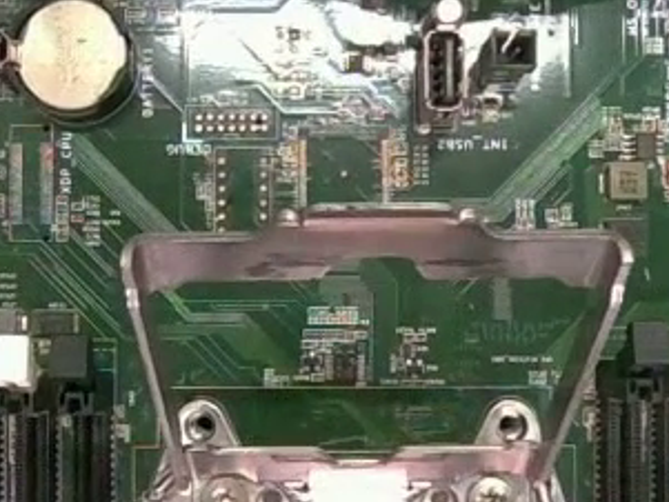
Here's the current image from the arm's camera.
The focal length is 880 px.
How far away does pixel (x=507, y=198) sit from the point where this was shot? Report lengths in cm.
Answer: approximately 16.5 centimeters
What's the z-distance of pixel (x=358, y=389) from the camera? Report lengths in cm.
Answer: approximately 16.0 centimeters
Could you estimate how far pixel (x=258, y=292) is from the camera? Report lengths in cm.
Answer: approximately 16.2 centimeters
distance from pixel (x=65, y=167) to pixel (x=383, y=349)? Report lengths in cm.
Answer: approximately 6.8 centimeters
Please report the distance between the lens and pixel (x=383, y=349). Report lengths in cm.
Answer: approximately 16.1 centimeters
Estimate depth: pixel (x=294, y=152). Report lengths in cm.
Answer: approximately 16.4 centimeters
